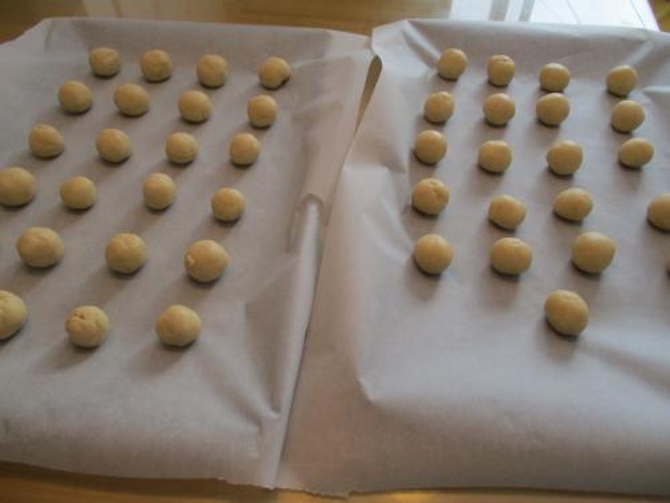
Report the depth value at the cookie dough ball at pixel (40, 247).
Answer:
50.5 cm
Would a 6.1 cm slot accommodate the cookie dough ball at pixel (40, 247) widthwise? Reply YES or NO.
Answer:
YES
